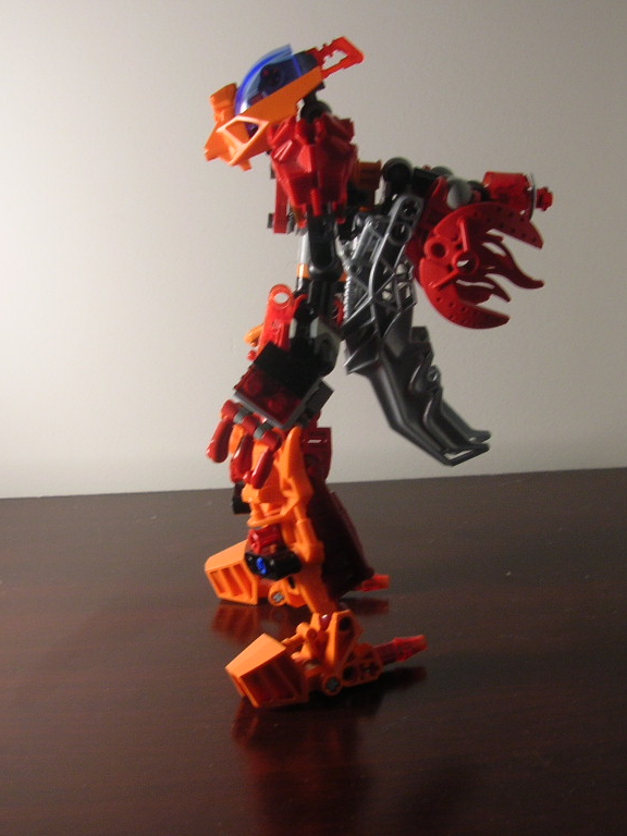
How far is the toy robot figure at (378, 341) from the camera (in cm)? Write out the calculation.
Edges: (336, 37), (336, 695)
Physical span ≈ 23.4 cm
Span in the image = 695 - 37 = 658 px
Focal length ≈ 1130 px
Distance from the camera = focal length × physical span / span in the image = 1130 × 23.4 / 658 = 40.2 cm
